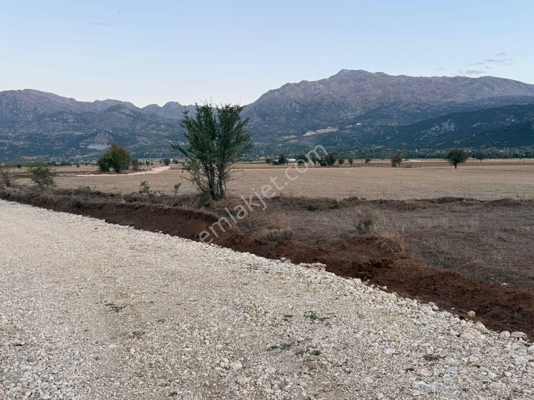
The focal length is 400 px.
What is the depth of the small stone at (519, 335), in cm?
626.2
